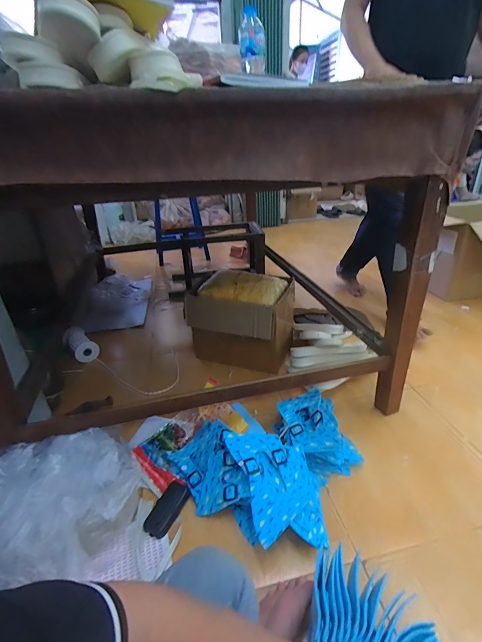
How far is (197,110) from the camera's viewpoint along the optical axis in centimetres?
48.8

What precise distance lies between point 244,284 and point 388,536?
73.7 cm

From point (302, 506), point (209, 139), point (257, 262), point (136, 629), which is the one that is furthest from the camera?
point (257, 262)

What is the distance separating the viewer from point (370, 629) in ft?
1.426

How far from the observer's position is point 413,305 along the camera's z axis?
29.82 inches

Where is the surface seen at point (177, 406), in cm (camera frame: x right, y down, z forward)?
(-14.6, 19.8, 76.0)

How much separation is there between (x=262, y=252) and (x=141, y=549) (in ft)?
4.220

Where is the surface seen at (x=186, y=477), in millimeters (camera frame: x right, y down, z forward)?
(-123, 353, 739)

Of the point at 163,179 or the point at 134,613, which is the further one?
the point at 163,179

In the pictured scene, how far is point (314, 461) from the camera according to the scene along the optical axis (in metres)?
0.776

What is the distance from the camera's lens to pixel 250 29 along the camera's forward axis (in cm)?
80.0

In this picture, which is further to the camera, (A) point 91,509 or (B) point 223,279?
(B) point 223,279

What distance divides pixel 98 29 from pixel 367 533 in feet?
3.105

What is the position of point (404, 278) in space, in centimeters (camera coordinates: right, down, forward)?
(37.2, -9.6, 74.9)

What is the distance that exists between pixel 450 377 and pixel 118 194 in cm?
107.1

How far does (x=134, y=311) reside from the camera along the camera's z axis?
161.6 centimetres

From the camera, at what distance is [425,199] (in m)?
0.650

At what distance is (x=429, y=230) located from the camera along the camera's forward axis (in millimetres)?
678

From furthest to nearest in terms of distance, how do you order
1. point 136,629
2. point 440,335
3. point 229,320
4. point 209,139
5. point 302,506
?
point 440,335
point 229,320
point 302,506
point 209,139
point 136,629

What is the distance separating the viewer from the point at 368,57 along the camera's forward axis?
3.358 feet

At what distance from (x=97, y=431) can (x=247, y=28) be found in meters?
1.017

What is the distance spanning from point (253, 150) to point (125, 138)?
20.2 cm

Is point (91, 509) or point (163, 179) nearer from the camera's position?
point (163, 179)
